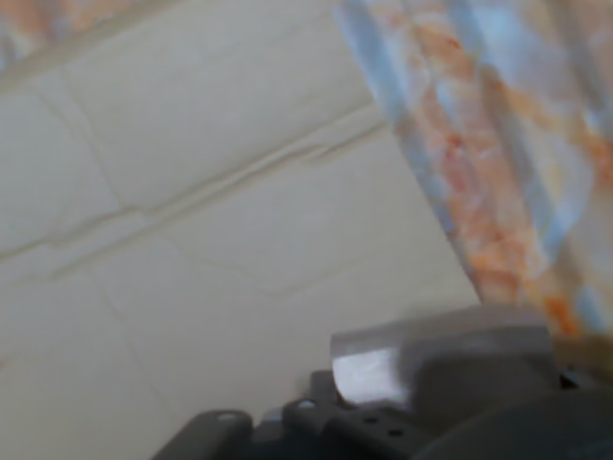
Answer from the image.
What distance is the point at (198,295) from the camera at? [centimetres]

31 cm.

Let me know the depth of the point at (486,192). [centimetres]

32 cm.

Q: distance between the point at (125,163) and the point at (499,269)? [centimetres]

18 cm.

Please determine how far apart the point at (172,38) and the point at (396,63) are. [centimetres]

10 cm.

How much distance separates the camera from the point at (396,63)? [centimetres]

32 cm.

